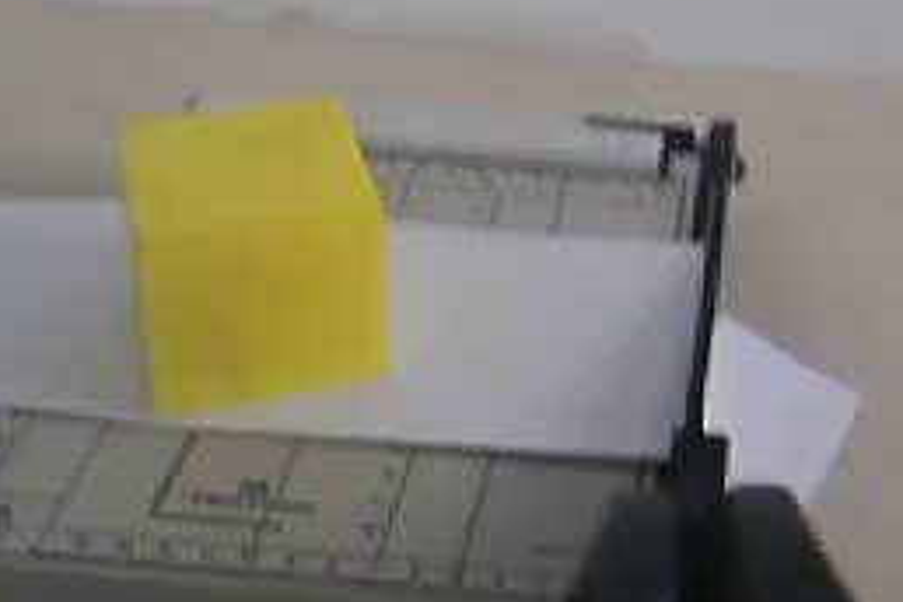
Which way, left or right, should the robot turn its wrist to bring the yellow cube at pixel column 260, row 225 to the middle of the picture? left
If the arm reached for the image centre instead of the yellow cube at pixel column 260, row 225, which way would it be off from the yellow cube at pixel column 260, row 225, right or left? right
